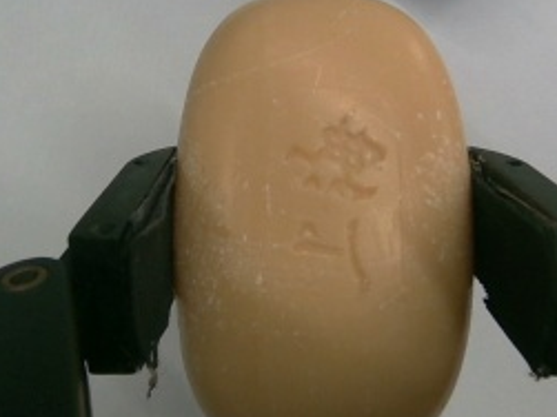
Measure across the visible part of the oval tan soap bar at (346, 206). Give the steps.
Physical span: about 5.2 cm
Opposite edges: (176, 206), (469, 206)
Span in pixels = 469 - 176 = 293 px
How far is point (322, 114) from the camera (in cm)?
8.0
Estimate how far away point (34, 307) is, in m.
0.061
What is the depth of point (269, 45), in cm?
8.5
